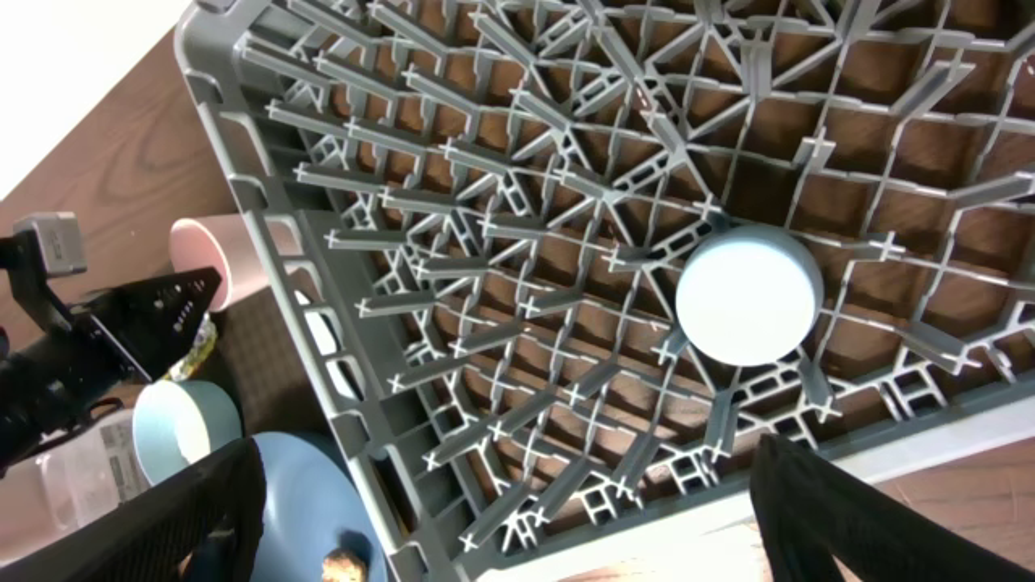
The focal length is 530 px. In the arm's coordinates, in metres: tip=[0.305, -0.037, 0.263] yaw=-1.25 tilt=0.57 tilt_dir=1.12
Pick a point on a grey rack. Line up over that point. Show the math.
Grey rack: at (437, 175)
Spot straight below the gripper: (670, 345)
Error right in the image: about -0.189 m
Error up in the image: about 0.109 m
Image right, in the arm's axes = (cos(yaw), sin(yaw)) = (cos(-1.25), sin(-1.25)) = (0.315, -0.949)
Image up, in the arm's axes = (-sin(yaw), cos(yaw)) = (0.949, 0.315)
Move = error right * image right + error up * image up = -0.189 * (0.315, -0.949) + 0.109 * (0.949, 0.315) = (0.044, 0.214) m
Target = tip + move = (0.305, -0.037) + (0.044, 0.214) = (0.349, 0.177) m
Distance to move = sqrt(0.044^2 + 0.214^2) = 0.218 m
Lined up before the move (within 0.02 m)? 0.218 >= 0.02, so no
